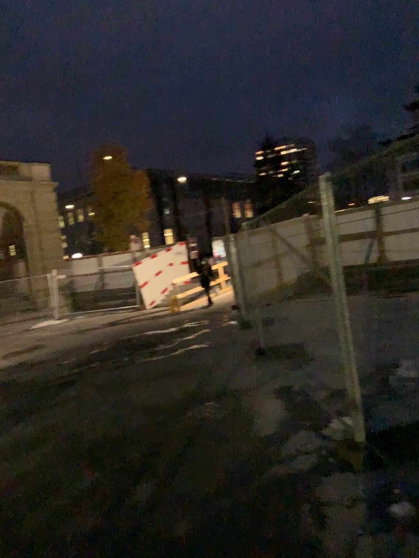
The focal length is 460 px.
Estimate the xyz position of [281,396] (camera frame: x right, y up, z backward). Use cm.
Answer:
(74, -126, -473)

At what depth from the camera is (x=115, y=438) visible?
4.30 m

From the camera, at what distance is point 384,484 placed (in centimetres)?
283

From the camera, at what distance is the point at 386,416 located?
281 centimetres

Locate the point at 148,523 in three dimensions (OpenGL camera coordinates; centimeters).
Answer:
(-36, -151, -279)

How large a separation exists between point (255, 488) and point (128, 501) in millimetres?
846

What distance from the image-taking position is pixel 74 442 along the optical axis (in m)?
4.33

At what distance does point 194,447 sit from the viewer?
3871mm

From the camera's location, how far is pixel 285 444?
3.61 metres

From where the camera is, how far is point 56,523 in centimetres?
295

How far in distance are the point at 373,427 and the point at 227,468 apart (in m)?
1.08

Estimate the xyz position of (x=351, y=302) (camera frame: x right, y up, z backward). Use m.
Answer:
(0.96, -0.20, -3.12)

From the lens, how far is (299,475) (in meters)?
3.11

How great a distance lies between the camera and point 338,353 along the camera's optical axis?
11.4 feet
